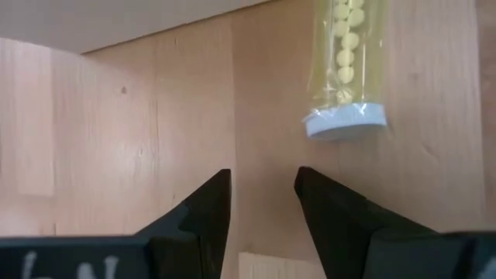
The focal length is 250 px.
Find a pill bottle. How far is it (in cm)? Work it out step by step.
Pixel: (346, 82)
Edges: (312, 69), (382, 70)
Size in the image = sqrt((382 - 312)^2 + (70 - 69)^2) = 70 px
Physical size: about 2.3 cm
Distance from the camera = focal length * physical size / size in the image = 250 * 2.3 / 70 = 8.2 cm
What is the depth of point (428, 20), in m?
0.080
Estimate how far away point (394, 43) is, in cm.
8.2
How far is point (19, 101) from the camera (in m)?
0.168
